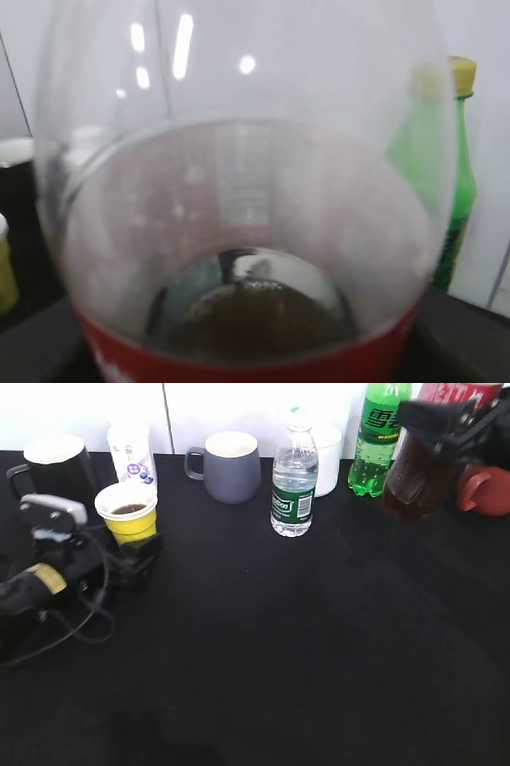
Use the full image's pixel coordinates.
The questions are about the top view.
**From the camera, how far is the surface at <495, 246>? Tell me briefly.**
The depth of the surface at <495, 246> is 33.5 centimeters.

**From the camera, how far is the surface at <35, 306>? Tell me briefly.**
The depth of the surface at <35, 306> is 33.5 centimeters.

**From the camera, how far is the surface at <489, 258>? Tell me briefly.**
The depth of the surface at <489, 258> is 33.8 centimeters.

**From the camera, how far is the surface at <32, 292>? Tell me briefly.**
The depth of the surface at <32, 292> is 34.8 centimeters.

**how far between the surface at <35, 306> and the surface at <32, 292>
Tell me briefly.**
The surface at <32, 292> lies at a distance from the surface at <35, 306> of about 1.8 centimeters.

